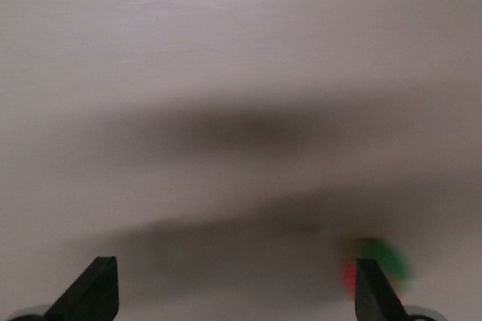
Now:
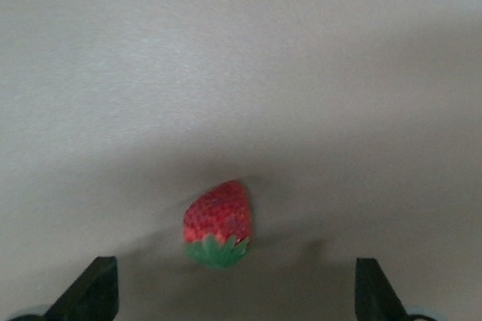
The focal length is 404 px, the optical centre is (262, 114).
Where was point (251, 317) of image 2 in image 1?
[327, 118]
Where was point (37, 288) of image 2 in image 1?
[129, 55]
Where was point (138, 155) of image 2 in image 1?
out of view
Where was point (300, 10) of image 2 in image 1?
out of view
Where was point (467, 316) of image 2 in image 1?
out of view
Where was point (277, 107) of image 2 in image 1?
out of view
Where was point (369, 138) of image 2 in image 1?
out of view
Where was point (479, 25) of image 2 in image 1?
out of view
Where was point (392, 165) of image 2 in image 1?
out of view
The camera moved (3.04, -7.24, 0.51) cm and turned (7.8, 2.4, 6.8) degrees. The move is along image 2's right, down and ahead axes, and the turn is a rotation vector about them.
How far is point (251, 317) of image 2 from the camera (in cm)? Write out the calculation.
Match in image 1: (327, 118)
Lens distortion: small
Without the rotation = (327, 118) rotated by (-7.8, -2.4, -6.8) degrees = (314, 166)
Shift in y = 166 - 317 = -151 px
Pixels from centre = 166 - 114 = 52 px
Depth = (focal length * move down - pixels from centre * move ahead) / shift = (404 * (-7.24) - 52 * 0.51) / (-151) = (-2924.96 - 26.52) / (-151) = -2951.48 / (-151) = 19.5 cm
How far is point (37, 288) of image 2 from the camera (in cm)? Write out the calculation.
Match in image 1: (129, 55)
Lens distortion: small
Without the rotation = (129, 55) rotated by (-7.8, -2.4, -6.8) degrees = (108, 127)
Shift in y = 127 - 288 = -161 px
Pixels from centre = 127 - 114 = 13 px
Depth = (focal length * move down - pixels from centre * move ahead) / shift = (404 * (-7.24) - 13 * 0.51) / (-161) = (-2924.96 - 6.63) / (-161) = -2931.59 / (-161) = 18.2 cm
